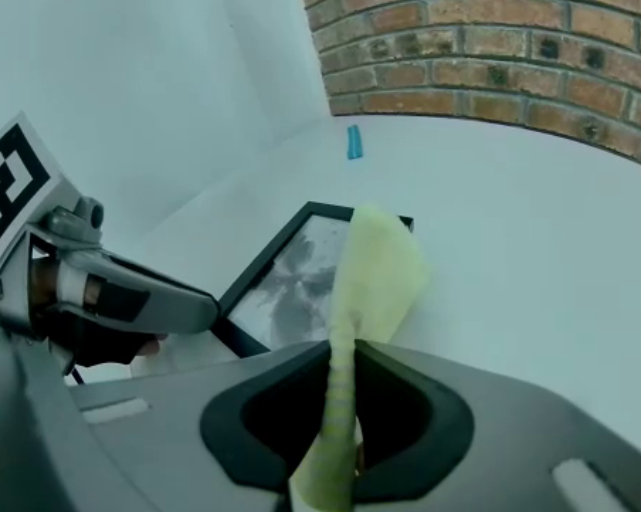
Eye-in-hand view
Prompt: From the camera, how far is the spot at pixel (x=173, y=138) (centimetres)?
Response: 33.4

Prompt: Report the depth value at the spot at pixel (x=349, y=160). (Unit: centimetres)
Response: 29.4

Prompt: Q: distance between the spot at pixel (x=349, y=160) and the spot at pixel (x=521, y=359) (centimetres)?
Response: 29.9

